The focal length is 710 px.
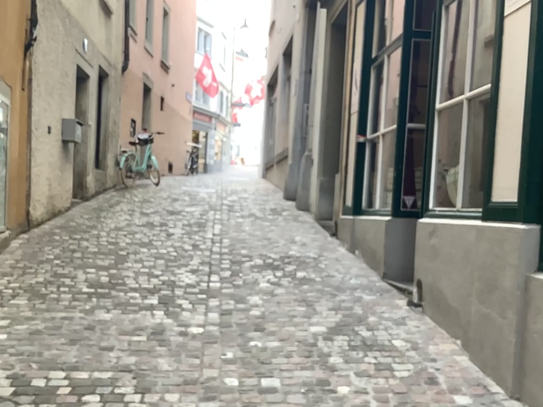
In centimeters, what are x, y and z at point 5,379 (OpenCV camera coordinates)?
(-132, 88, 348)

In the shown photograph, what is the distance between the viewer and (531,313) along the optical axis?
3329mm

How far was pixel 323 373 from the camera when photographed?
3718 mm

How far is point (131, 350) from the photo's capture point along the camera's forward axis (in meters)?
3.99

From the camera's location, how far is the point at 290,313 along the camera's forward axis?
4876mm

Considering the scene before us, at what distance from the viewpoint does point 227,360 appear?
153 inches

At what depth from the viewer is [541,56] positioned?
11.3 ft

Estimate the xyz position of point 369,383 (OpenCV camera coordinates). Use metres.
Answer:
(0.50, 0.92, 3.59)

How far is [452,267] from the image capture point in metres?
4.47

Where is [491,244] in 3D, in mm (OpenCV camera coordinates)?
(1173, 219, 3790)

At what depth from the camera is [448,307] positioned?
4.50 meters

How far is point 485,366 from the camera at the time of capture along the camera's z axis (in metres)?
3.79
